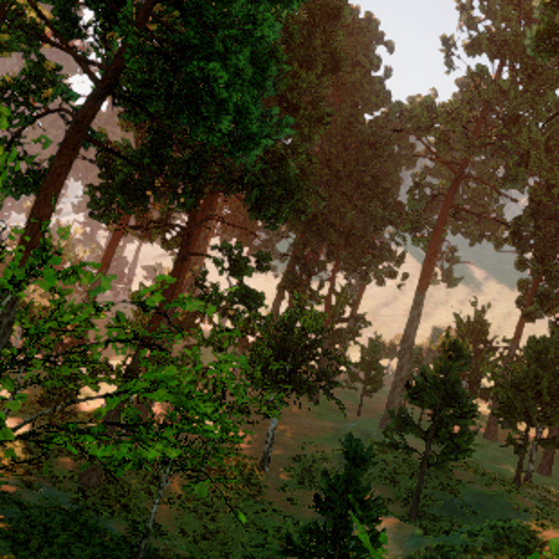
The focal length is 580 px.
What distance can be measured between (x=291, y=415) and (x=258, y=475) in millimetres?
12773

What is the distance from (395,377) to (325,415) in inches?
273

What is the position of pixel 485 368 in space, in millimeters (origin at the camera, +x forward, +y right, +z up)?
(48639, 18553, -8018)

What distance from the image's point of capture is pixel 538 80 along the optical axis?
3800cm

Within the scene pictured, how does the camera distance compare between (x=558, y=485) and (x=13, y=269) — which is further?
(x=558, y=485)

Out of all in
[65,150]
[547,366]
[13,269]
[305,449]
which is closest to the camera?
[13,269]

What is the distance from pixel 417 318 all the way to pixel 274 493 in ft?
59.4

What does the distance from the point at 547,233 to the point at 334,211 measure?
58.0 ft

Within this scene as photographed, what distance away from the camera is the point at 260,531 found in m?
25.8

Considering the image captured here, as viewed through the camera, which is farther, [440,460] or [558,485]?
[558,485]

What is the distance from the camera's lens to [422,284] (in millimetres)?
42269

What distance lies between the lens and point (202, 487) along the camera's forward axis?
6083 millimetres

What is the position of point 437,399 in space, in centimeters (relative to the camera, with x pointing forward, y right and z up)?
(2574, 743, -561)

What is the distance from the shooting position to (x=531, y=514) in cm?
2462

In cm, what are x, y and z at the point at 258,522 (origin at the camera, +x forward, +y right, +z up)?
(2641, -70, -1098)

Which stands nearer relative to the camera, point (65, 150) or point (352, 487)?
point (352, 487)

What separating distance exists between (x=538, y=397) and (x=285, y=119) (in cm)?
2164

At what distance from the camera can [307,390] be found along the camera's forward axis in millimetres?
31518

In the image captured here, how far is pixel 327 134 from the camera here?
170 ft

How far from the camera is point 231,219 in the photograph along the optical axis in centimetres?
6414

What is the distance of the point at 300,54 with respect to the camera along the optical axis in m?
31.6

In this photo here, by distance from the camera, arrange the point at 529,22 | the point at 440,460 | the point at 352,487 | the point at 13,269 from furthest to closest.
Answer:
the point at 529,22 > the point at 440,460 > the point at 352,487 > the point at 13,269

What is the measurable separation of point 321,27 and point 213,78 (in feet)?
72.1
